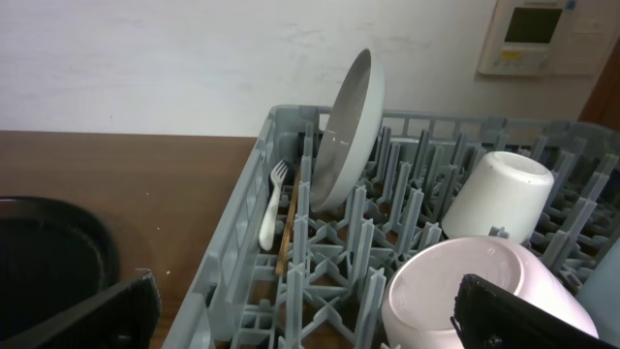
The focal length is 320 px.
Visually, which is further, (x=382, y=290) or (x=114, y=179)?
(x=114, y=179)

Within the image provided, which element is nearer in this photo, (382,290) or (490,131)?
(382,290)

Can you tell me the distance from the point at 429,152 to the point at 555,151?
0.191 m

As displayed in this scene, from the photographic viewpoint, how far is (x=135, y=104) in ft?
1.927

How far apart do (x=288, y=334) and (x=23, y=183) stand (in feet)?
1.510

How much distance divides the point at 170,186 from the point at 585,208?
0.491 metres

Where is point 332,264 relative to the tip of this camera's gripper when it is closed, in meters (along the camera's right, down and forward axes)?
(0.025, 0.052, 0.205)

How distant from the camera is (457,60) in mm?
555

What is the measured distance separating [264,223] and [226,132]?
1.092ft

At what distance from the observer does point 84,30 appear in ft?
1.721

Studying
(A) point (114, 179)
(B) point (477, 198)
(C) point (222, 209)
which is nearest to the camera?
(B) point (477, 198)

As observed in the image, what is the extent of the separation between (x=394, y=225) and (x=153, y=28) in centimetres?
50.0

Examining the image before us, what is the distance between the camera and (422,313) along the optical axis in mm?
181

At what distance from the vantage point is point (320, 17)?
20.67 inches

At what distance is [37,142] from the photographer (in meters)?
0.562

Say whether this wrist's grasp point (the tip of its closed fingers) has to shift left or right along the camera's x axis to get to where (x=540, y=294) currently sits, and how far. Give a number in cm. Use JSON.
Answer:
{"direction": "right", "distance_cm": 12.3}

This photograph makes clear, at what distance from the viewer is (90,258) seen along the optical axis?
323 millimetres

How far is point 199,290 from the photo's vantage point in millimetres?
180

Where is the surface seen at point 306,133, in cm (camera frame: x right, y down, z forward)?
(-0.1, -6.2, 48.5)

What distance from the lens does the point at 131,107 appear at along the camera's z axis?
58.9cm

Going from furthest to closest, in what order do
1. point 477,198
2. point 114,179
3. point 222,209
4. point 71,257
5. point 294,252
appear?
point 114,179
point 222,209
point 71,257
point 477,198
point 294,252

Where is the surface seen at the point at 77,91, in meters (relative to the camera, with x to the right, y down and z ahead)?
(-0.421, -0.150, 0.572)

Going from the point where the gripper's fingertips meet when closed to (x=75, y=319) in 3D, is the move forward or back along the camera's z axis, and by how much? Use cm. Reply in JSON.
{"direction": "back", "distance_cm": 3.2}

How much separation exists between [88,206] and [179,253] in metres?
0.167

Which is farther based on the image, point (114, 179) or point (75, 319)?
point (114, 179)

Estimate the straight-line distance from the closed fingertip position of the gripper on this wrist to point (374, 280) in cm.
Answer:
11.5

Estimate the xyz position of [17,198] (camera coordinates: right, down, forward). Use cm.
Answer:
(-35.0, 3.0, 37.7)
